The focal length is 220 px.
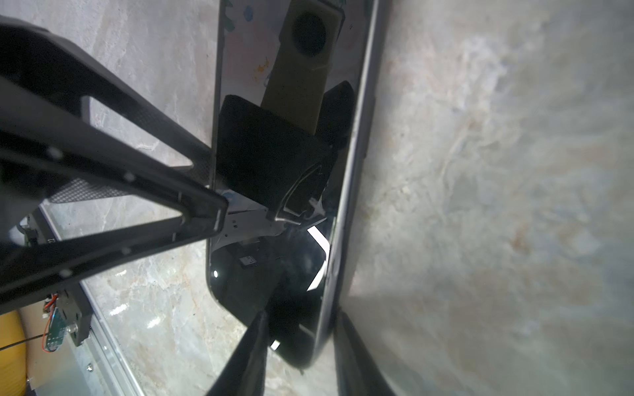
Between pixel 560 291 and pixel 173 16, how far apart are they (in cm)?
20.0

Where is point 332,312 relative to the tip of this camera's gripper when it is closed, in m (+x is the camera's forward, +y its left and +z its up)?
(0.002, -0.015, 0.004)

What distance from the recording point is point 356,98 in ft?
0.256

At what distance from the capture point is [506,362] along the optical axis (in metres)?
0.069

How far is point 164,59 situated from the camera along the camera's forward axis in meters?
0.136

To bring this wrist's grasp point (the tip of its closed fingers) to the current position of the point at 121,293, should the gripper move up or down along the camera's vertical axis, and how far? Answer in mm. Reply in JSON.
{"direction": "down", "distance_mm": 34}

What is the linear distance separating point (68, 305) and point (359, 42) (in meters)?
0.404

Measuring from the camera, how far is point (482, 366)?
0.072 m

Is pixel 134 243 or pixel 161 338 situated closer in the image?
pixel 134 243

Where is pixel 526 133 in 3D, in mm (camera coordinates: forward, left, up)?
(61, -62, 17)

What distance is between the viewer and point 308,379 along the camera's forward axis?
4.32 inches

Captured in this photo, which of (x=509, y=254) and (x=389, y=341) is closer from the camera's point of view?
(x=509, y=254)

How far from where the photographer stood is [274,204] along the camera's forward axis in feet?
0.312

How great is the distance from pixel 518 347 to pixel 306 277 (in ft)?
0.231

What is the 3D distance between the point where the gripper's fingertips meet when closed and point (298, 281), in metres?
0.017

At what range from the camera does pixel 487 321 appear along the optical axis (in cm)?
7.0

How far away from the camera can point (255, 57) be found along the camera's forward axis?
0.315 ft

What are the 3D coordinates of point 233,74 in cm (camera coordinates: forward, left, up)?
(10.3, 3.1, 5.4)

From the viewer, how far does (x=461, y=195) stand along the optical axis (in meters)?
0.070

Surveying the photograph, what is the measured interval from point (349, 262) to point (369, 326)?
2.6 cm

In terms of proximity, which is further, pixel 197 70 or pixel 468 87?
pixel 197 70

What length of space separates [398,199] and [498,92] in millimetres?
39

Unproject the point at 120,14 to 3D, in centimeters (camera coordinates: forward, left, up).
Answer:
(15.4, 12.5, 12.1)

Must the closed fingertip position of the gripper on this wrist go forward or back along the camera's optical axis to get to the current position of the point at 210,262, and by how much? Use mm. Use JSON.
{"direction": "forward", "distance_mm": 26}

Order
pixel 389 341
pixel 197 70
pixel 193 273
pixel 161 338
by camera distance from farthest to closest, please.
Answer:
pixel 161 338, pixel 193 273, pixel 197 70, pixel 389 341

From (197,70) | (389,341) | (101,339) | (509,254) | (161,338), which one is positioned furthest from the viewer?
(101,339)

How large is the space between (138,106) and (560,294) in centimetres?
16.0
